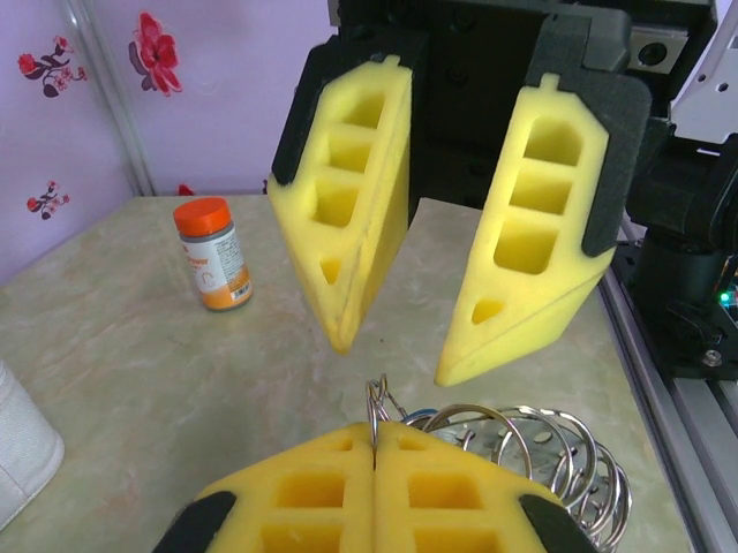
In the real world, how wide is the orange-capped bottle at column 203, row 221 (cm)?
Close to 5.1cm.
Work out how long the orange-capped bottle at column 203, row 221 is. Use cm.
About 11.4cm.
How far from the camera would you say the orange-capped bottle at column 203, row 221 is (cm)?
The orange-capped bottle at column 203, row 221 sits about 42.2cm away.
